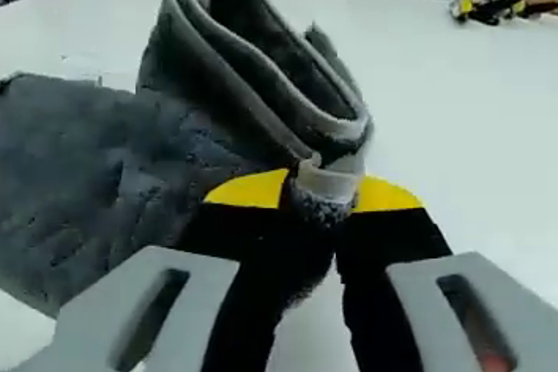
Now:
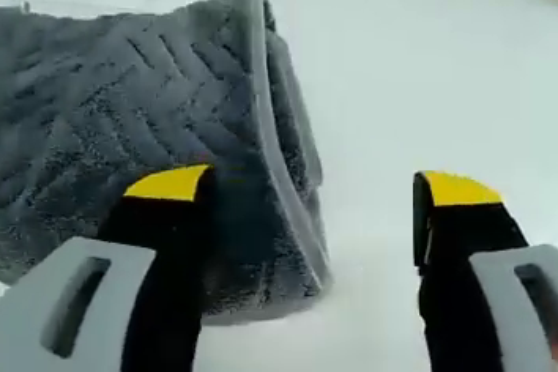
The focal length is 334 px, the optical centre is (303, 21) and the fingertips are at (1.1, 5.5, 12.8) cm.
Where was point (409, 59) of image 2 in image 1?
[473, 116]
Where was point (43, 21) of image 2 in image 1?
[120, 97]
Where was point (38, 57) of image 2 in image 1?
[123, 135]
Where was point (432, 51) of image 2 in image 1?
[494, 106]
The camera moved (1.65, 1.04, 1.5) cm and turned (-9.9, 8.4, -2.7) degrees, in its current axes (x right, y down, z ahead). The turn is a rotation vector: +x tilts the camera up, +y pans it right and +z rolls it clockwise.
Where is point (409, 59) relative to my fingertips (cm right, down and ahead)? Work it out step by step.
Same point in image 1: (473, 116)
Lens distortion: too large to triangulate
Depth by eye ≈ 29.9 cm
Right of the camera ≈ 9.8 cm
Down from the camera ≈ 3.5 cm
Offset = (right, down, depth) − fingertips = (9.8, 3.5, 29.9) − (1.1, 5.5, 12.8) = (8.7, -2.0, 17.1) cm
Would closing now pinch that exact spot? no
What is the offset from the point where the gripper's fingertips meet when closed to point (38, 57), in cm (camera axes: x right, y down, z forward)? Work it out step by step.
Same point in image 1: (123, 135)
Lens distortion: too large to triangulate
Depth by eye ≈ 16.7 cm
Right of the camera ≈ -17.4 cm
Down from the camera ≈ 2.4 cm
Offset = (right, down, depth) − fingertips = (-17.4, 2.4, 16.7) − (1.1, 5.5, 12.8) = (-18.5, -3.1, 3.9) cm
Would closing now pinch that exact spot? no
